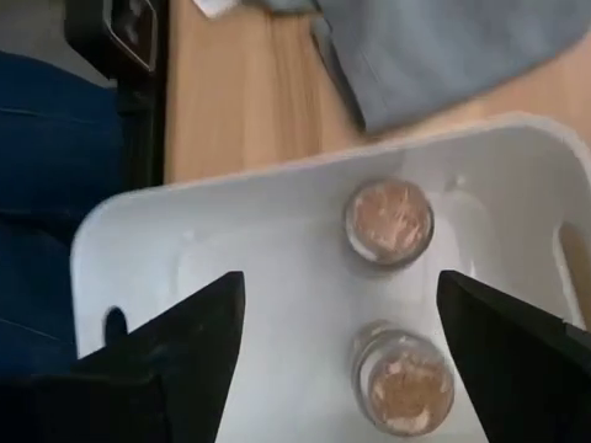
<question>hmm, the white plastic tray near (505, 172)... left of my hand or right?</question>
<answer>From what I can see, right.</answer>
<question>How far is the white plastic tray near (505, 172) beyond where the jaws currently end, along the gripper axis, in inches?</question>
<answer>About 3.4 inches, forward only.</answer>
